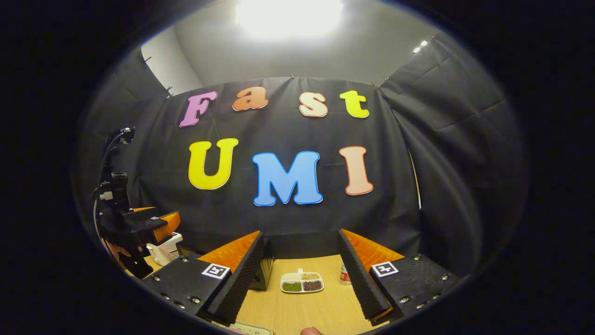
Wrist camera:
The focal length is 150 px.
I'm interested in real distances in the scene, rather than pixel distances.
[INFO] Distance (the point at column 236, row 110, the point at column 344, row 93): 29.1 inches
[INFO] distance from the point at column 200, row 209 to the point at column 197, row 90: 40.6 inches
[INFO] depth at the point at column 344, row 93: 34.8 inches
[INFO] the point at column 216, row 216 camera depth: 24.3 inches
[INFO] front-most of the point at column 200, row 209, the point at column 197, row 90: the point at column 200, row 209
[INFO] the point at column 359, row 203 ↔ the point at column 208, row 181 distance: 30.5 inches
